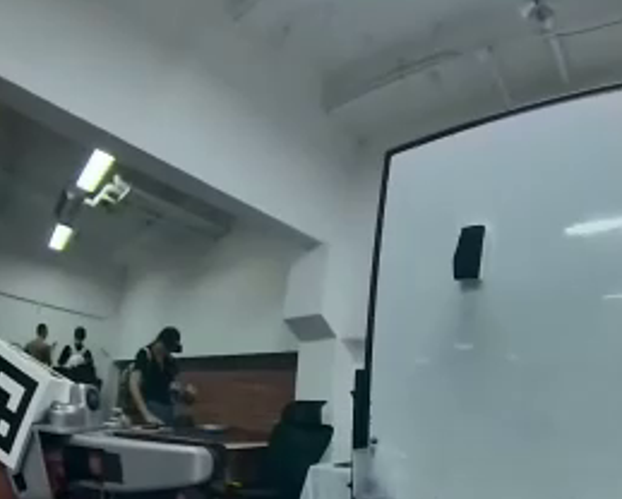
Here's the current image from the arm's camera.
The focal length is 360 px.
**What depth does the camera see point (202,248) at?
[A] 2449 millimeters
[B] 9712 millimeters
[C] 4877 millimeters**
[C]

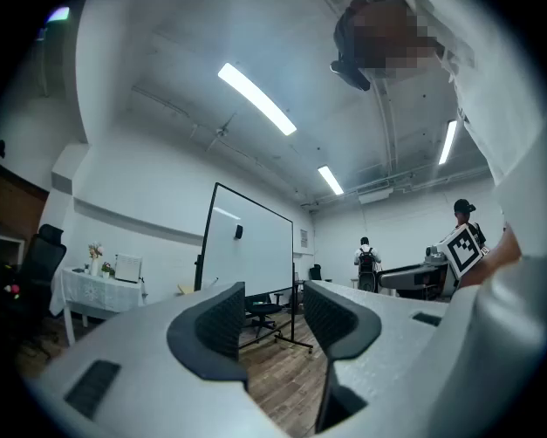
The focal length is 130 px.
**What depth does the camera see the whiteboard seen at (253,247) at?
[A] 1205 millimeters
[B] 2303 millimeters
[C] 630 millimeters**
[A]

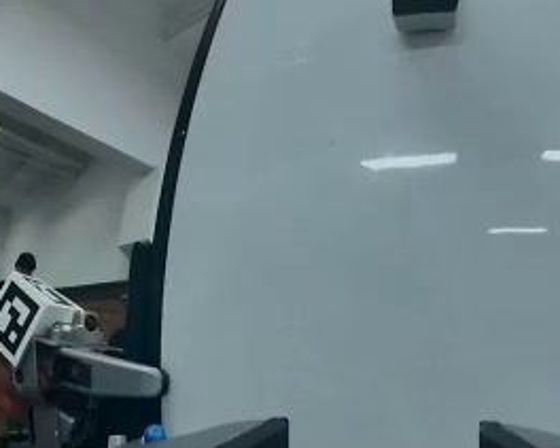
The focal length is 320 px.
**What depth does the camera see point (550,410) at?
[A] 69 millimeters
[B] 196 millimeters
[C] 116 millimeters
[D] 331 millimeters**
[C]

